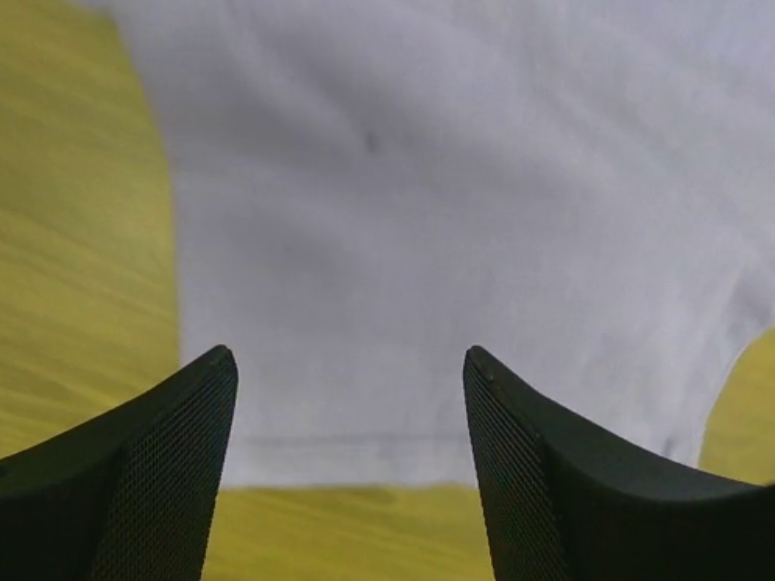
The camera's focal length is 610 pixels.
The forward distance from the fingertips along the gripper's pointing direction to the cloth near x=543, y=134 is 3.0 inches.
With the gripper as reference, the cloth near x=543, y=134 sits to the right.
